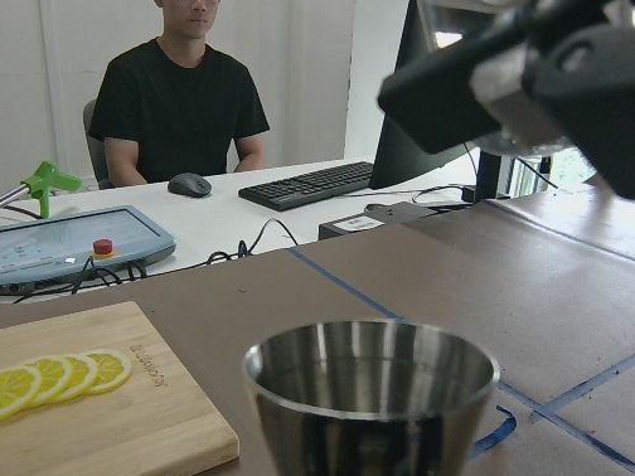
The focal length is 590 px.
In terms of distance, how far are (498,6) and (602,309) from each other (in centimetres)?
56.9

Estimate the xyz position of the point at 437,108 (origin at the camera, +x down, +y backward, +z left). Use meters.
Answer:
(-0.046, -0.212, -0.043)

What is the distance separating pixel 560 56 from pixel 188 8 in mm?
1597

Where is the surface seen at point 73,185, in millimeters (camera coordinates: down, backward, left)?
(-104, -1166, 485)

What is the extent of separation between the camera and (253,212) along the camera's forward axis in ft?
4.01

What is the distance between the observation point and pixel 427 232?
87.1 centimetres

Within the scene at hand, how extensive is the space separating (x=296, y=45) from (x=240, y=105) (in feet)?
2.72

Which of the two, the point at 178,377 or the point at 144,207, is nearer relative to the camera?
the point at 178,377

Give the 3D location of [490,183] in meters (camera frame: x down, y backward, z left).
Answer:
(-0.103, -1.103, -0.325)

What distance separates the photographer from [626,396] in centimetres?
51.4

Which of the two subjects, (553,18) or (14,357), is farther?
(14,357)

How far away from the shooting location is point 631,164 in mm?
132

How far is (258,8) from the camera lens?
2.60 m

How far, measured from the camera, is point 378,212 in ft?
3.49

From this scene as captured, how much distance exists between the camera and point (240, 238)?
1084 mm

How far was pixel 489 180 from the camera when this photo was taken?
1101 millimetres

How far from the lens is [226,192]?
1343mm

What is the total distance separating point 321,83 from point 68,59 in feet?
3.31

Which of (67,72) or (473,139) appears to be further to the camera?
(67,72)

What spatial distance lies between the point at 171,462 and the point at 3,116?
2.25 metres

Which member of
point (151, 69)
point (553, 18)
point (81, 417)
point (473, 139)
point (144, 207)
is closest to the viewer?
point (553, 18)

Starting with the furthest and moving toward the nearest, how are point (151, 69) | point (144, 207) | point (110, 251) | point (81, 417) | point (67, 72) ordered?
1. point (67, 72)
2. point (151, 69)
3. point (144, 207)
4. point (110, 251)
5. point (81, 417)
